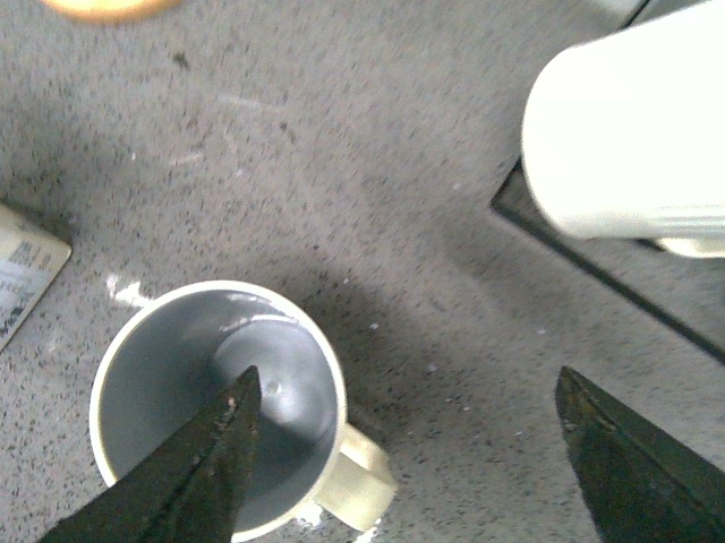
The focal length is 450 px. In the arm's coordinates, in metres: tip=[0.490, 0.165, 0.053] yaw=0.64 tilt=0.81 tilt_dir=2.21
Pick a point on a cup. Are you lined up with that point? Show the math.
Cup: pixel (170, 379)
Spot straight below the gripper: (372, 396)
Error right in the image ≈ -0.082 m
Error up in the image ≈ 0.002 m
Image right, in the arm's axes = (cos(yaw), sin(yaw)) = (cos(0.64), sin(0.64)) = (0.802, 0.597)
Image up, in the arm's axes = (-sin(yaw), cos(yaw)) = (-0.597, 0.802)
Move = error right * image right + error up * image up = -0.082 * (0.802, 0.597) + 0.002 * (-0.597, 0.802) = (-0.067, -0.047) m
Target = tip + move = (0.490, 0.165) + (-0.067, -0.047) = (0.423, 0.118) m
Length of the move = sqrt((-0.067)^2 + (-0.047)^2) = 0.082 m
Lined up (within 0.02 m)? 0.082 >= 0.02, so no
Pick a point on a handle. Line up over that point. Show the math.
Handle: pixel (358, 491)
Spot straight below the gripper: (372, 396)
Error right in the image ≈ -0.008 m
Error up in the image ≈ -0.033 m
Image right, in the arm's axes = (cos(yaw), sin(yaw)) = (cos(0.64), sin(0.64)) = (0.802, 0.597)
Image up, in the arm's axes = (-sin(yaw), cos(yaw)) = (-0.597, 0.802)
Move = error right * image right + error up * image up = -0.008 * (0.802, 0.597) + (-0.033) * (-0.597, 0.802) = (0.013, -0.031) m
Target = tip + move = (0.490, 0.165) + (0.013, -0.031) = (0.503, 0.134) m
Length of the move = sqrt(0.013^2 + (-0.031)^2) = 0.034 m
Lined up before the move (within 0.02 m)? 0.034 >= 0.02, so no
